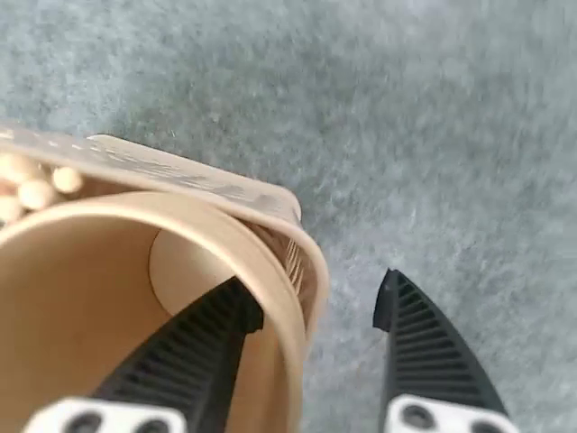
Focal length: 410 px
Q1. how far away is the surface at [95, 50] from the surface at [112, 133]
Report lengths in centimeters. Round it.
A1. Roughly 5 cm.

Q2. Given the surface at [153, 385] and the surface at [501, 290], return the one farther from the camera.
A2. The more distant is the surface at [501, 290].

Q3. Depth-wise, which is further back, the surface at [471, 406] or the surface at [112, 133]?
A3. I'd go with the surface at [112, 133].

